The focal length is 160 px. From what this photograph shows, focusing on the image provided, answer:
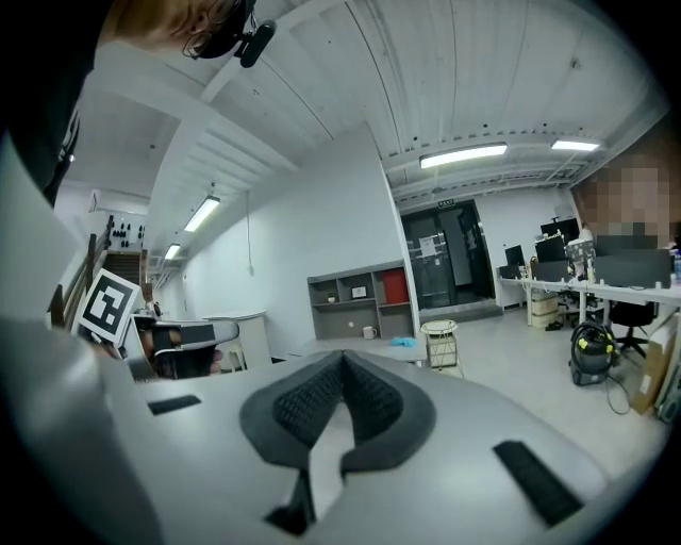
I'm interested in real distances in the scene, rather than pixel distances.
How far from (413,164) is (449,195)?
1.67m

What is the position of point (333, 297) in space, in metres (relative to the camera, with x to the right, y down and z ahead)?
(-0.102, 0.230, 1.443)

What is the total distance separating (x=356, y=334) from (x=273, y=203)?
1.90 metres

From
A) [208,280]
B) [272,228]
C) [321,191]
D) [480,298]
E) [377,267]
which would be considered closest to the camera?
[377,267]

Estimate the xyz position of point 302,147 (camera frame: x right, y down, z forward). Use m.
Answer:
(-0.527, -1.561, 1.677)

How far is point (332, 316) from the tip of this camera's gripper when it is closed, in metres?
1.49

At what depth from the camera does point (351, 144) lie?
150.2cm

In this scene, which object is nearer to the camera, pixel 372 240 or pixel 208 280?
pixel 372 240

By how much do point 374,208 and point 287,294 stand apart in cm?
131.9

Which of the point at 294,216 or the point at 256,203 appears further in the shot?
the point at 256,203

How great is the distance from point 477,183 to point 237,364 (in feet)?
17.72

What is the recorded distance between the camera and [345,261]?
150.3cm

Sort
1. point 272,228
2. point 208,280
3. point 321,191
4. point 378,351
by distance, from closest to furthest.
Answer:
1. point 378,351
2. point 321,191
3. point 272,228
4. point 208,280

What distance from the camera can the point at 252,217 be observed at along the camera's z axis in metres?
2.13

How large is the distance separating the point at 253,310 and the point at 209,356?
2.08 m

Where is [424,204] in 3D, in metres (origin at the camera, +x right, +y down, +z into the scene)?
(1.795, -1.531, 3.278)

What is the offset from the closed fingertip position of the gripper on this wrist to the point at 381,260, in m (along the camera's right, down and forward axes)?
(0.324, -0.157, 1.261)

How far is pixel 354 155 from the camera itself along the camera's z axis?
58.35 inches

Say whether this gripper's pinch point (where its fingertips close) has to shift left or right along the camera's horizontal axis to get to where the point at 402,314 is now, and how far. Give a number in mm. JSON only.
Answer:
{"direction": "right", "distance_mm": 491}

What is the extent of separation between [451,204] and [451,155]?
161.4cm

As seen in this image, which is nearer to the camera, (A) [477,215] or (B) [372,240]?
(B) [372,240]

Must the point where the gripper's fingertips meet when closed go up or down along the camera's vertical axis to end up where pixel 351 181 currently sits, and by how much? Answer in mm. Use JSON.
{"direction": "up", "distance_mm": 967}

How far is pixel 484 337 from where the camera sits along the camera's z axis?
1.99m

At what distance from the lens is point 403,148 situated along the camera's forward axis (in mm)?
1868

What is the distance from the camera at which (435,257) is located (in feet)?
11.90

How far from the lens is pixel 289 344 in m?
1.79

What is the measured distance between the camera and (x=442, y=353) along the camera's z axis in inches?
65.52
